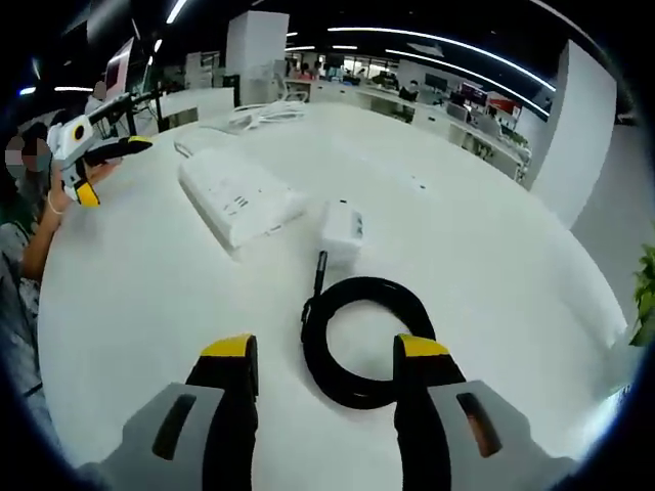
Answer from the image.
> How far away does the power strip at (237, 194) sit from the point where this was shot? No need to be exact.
approx. 20 centimetres
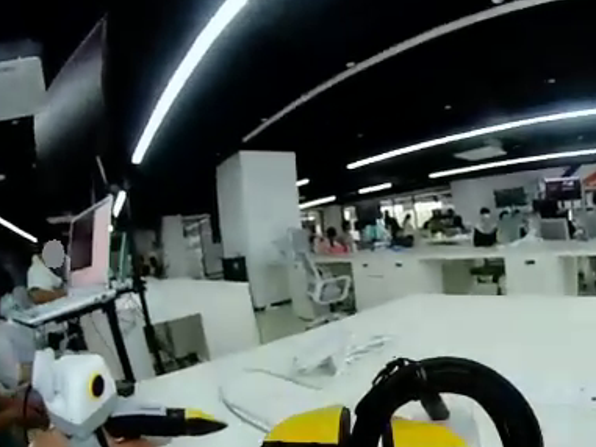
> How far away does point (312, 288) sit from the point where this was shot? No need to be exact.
approx. 337 centimetres
